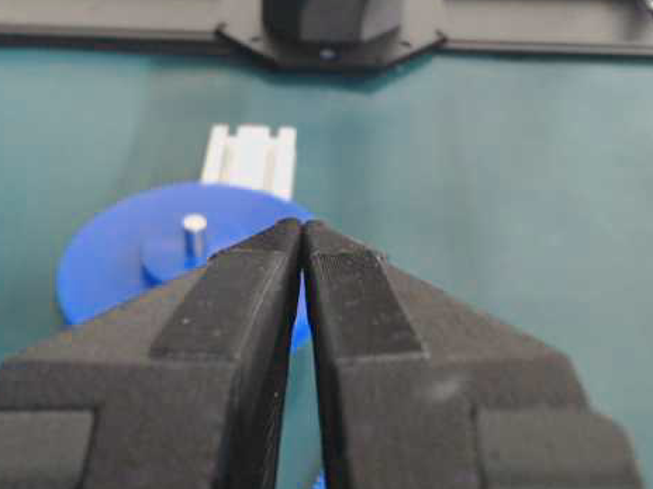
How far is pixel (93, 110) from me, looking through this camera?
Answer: 644 mm
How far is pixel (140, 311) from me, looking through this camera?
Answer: 109 mm
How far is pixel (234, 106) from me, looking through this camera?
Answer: 654 mm
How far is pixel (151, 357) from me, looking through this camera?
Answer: 91 mm
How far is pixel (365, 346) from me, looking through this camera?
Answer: 100 mm
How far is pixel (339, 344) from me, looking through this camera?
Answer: 103 mm
